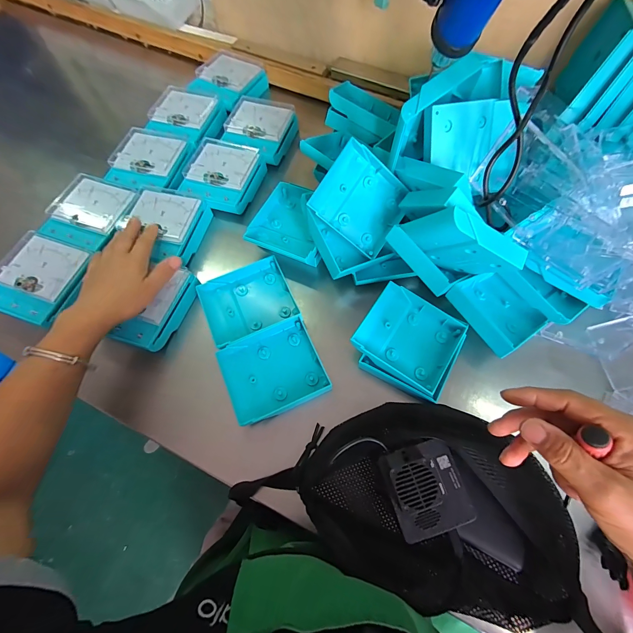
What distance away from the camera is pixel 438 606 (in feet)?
0.835

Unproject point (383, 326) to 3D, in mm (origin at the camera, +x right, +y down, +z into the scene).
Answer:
(88, 13, 397)

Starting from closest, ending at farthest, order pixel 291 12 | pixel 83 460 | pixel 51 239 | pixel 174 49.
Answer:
1. pixel 51 239
2. pixel 291 12
3. pixel 174 49
4. pixel 83 460

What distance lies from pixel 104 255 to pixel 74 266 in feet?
0.184

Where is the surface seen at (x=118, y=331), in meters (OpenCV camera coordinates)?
(-0.238, 0.020, 0.408)

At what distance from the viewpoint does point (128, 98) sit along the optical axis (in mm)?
1180

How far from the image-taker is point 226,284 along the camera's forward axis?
1.506ft

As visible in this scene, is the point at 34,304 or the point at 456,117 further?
the point at 34,304

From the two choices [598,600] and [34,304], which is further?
[34,304]

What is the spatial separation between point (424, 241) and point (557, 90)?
0.331m

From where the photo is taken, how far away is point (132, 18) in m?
0.722

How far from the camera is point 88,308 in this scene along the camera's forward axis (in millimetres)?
374

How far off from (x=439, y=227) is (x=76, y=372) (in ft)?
1.405

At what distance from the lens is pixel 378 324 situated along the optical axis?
395mm

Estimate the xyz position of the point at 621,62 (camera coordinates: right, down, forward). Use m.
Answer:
(0.342, -0.282, 0.339)

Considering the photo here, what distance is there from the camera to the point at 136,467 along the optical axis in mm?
1072

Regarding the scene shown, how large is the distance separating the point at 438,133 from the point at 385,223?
0.120 meters

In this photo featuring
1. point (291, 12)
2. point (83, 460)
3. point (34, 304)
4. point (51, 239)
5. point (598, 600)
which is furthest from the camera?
point (83, 460)

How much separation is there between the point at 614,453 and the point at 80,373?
18.92 inches

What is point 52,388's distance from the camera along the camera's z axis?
1.108ft

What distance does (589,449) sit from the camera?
0.184 metres

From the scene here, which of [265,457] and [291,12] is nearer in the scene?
[265,457]

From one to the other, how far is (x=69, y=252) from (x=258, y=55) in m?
0.488
